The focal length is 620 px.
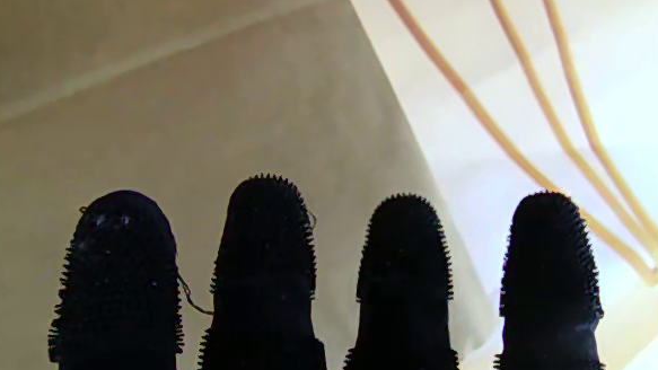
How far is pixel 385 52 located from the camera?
0.55 metres

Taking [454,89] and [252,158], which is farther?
[454,89]

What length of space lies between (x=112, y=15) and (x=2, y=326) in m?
0.12

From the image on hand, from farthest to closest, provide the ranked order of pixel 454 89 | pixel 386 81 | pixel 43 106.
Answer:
pixel 454 89
pixel 386 81
pixel 43 106

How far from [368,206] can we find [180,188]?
0.240ft

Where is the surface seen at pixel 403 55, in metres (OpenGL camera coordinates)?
(0.067, 0.112, -0.547)

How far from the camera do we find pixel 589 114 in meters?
0.56

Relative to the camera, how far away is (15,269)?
0.22 meters

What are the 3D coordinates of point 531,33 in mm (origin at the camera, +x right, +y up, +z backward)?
(186, 138, -559)

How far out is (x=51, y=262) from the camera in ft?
0.74

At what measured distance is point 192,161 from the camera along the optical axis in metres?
0.24

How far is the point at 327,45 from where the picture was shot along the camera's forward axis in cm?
26.6

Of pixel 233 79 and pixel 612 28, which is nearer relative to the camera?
pixel 233 79

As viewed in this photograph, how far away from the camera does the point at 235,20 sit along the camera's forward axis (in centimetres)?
25.8

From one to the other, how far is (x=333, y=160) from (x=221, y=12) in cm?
7.3

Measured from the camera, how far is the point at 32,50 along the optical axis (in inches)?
9.48

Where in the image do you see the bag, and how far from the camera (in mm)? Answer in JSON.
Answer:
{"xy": [25, 99], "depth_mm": 236}
